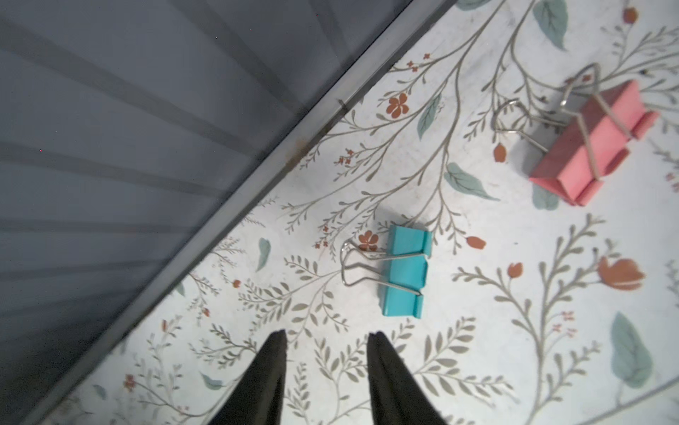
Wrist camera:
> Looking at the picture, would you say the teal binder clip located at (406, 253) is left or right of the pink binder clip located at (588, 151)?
Left
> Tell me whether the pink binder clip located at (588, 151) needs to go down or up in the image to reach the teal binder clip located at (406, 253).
Down
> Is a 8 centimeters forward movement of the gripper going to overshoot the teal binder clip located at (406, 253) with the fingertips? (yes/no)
Yes
